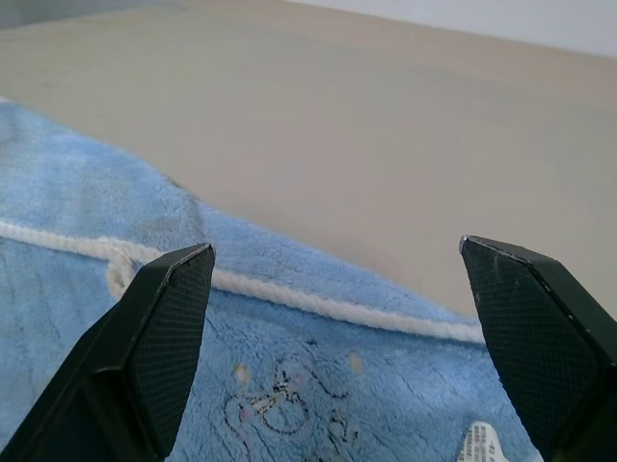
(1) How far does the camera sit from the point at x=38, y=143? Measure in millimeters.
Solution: 298 mm.
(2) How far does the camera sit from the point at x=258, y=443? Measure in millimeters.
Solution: 131 mm.
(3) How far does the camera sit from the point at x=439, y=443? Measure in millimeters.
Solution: 130 mm.
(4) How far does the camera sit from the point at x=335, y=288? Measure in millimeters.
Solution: 180 mm.
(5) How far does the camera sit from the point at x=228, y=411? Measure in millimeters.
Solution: 140 mm.
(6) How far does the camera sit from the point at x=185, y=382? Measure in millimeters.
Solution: 81 mm.
